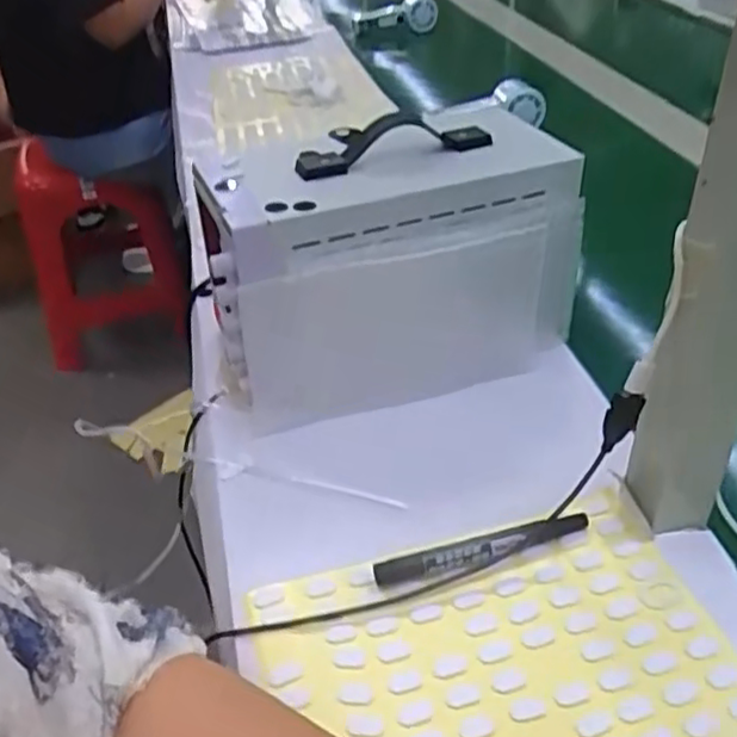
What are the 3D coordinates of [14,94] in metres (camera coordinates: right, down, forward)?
(-0.891, -0.689, 1.941)

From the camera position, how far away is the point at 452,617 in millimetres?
427

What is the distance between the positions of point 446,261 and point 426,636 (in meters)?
0.24

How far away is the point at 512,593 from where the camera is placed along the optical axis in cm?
43.6

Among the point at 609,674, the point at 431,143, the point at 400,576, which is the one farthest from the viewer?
the point at 431,143

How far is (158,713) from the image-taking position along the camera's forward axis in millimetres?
323

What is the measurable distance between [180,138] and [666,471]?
2.750 feet

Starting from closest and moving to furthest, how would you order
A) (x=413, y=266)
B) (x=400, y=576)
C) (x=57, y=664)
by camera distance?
(x=57, y=664) < (x=400, y=576) < (x=413, y=266)

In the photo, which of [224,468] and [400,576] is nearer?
[400,576]

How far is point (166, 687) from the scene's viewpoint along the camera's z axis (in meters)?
0.34

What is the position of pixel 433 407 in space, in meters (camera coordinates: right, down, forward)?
(0.049, 0.029, 0.585)

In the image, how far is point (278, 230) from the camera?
49.9 centimetres

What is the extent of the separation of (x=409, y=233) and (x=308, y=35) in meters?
1.03

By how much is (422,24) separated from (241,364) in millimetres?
1065

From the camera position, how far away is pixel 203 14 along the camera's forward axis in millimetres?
1631

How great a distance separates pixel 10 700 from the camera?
26.0 centimetres

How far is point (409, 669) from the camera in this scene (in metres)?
0.40

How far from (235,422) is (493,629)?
0.795ft

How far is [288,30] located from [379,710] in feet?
4.39

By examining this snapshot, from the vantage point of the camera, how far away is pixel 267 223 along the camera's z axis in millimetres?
497

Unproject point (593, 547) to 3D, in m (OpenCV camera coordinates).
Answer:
(0.133, 0.106, 0.457)

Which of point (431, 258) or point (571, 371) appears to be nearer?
point (431, 258)
